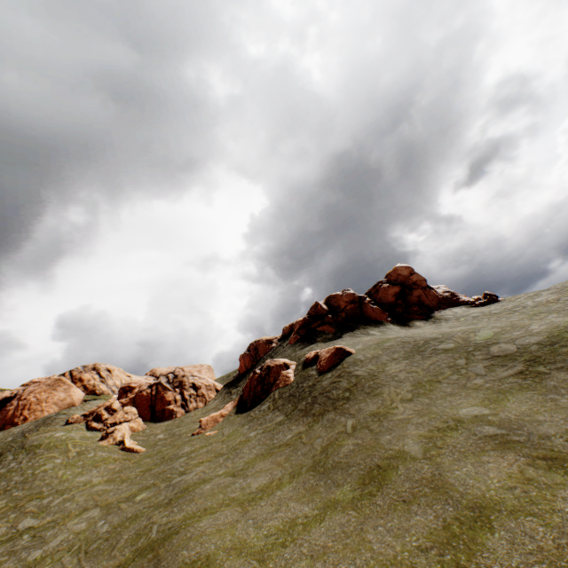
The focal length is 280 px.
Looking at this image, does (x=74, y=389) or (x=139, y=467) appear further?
(x=74, y=389)

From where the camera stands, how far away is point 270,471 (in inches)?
499

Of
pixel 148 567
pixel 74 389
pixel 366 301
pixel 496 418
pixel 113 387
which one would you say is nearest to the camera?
pixel 148 567

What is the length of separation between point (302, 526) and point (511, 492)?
19.0 ft

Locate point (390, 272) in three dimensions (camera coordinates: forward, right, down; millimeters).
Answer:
(40188, 15008, -1695)

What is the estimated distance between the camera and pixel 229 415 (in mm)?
24672

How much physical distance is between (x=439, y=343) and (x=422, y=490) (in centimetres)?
1249

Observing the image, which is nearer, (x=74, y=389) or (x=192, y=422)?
(x=192, y=422)

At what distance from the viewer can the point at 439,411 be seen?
12289 mm

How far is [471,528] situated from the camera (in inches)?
266

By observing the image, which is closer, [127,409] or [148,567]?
[148,567]

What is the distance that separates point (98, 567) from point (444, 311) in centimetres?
3635

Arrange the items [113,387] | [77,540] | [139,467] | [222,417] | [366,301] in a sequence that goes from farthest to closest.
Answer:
[113,387]
[366,301]
[222,417]
[139,467]
[77,540]

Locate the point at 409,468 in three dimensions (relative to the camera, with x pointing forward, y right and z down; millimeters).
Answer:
(9453, 4180, 6130)

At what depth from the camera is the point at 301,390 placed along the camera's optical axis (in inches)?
804

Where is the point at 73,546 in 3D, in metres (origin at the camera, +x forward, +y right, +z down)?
(11.80, -8.76, 10.89)

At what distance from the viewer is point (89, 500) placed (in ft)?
50.4

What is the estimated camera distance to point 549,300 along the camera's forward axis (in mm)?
25188

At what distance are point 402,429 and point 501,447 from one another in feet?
11.4

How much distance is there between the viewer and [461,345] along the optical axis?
17.7m

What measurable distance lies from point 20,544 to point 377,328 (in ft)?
91.8

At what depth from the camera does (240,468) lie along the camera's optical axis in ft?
45.8

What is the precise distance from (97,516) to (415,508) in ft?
48.8
